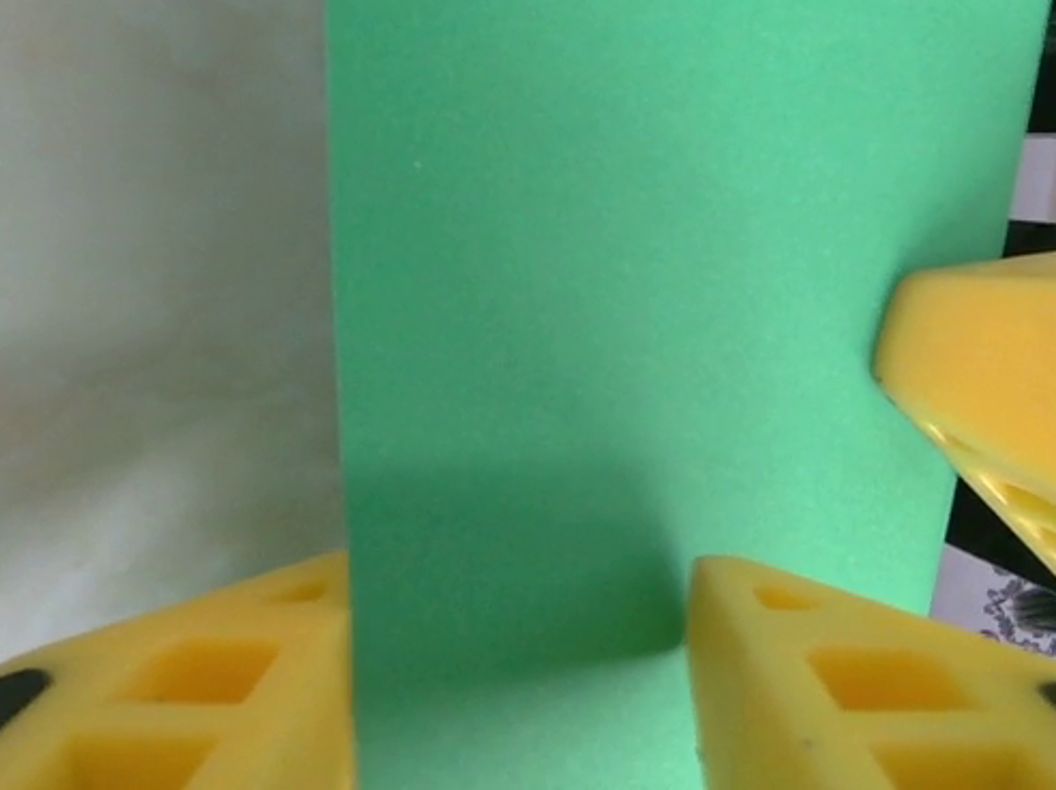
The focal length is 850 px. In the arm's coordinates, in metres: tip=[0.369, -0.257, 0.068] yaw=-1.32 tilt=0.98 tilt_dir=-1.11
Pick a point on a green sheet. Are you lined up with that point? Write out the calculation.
Green sheet: pixel (688, 28)
Where the gripper would land, going straight down: (546, 590)
Error right in the image ≈ 0.010 m
Error up in the image ≈ 0.059 m
Image right, in the arm's axes = (cos(yaw), sin(yaw)) = (cos(-1.32), sin(-1.32)) = (0.248, -0.969)
Image up, in the arm's axes = (-sin(yaw), cos(yaw)) = (0.969, 0.248)
Move = error right × image right + error up × image up = 0.010 × (0.248, -0.969) + 0.059 × (0.969, 0.248) = (0.060, 0.005) m
Target = tip + move = (0.369, -0.257) + (0.060, 0.005) = (0.429, -0.252) m
Length of the move = √(0.060² + 0.005²) = 0.060 m
Lined up (within 0.02 m)? 0.060 ≥ 0.02, so no
